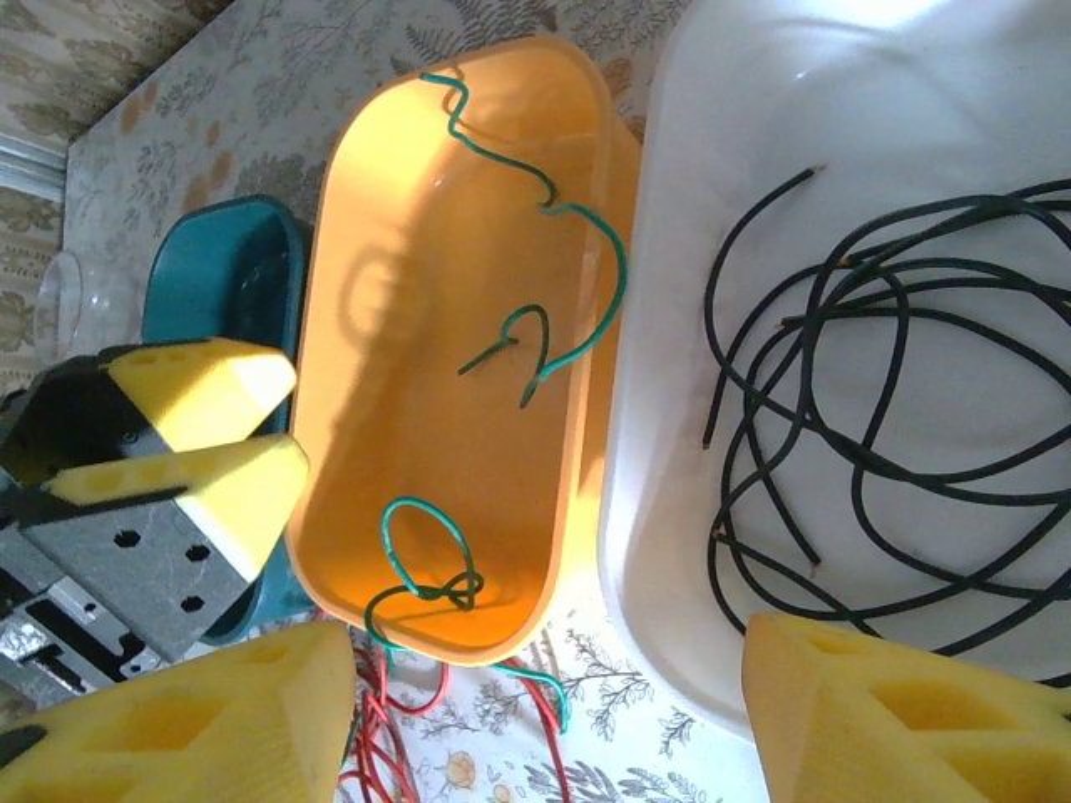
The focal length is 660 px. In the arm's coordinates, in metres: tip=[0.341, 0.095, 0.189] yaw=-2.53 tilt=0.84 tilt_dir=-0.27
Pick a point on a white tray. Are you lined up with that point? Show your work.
White tray: at (670, 251)
Where the gripper would land, going straight down: (825, 564)
Offset right in the picture ≈ -0.030 m
Offset up in the picture ≈ 0.108 m
Picture right, in the arm's axes = (cos(yaw), sin(yaw)) = (cos(-2.53), sin(-2.53)) = (-0.819, -0.574)
Picture up, in the arm's axes = (-sin(yaw), cos(yaw)) = (0.574, -0.819)
Move = offset right × picture right + offset up × picture up = -0.030 × (-0.819, -0.574) + 0.108 × (0.574, -0.819) = (0.087, -0.071) m
Goal = tip + move = (0.341, 0.095) + (0.087, -0.071) = (0.428, 0.024) m
Distance to move = √(0.087² + (-0.071)²) = 0.112 m
Lined up (within 0.02 m)? 0.112 ≥ 0.02, so no
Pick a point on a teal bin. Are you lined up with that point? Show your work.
Teal bin: at (218, 268)
Where the gripper would land, going straight down: (825, 564)
Offset right in the picture ≈ -0.358 m
Offset up in the picture ≈ 0.186 m
Picture right, in the arm's axes = (cos(yaw), sin(yaw)) = (cos(-2.53), sin(-2.53)) = (-0.819, -0.574)
Picture up, in the arm's axes = (-sin(yaw), cos(yaw)) = (0.574, -0.819)
Move = offset right × picture right + offset up × picture up = -0.358 × (-0.819, -0.574) + 0.186 × (0.574, -0.819) = (0.400, 0.053) m
Goal = tip + move = (0.341, 0.095) + (0.400, 0.053) = (0.741, 0.148) m
Distance to move = √(0.400² + 0.053²) = 0.403 m
Lined up (within 0.02 m)? 0.403 ≥ 0.02, so no
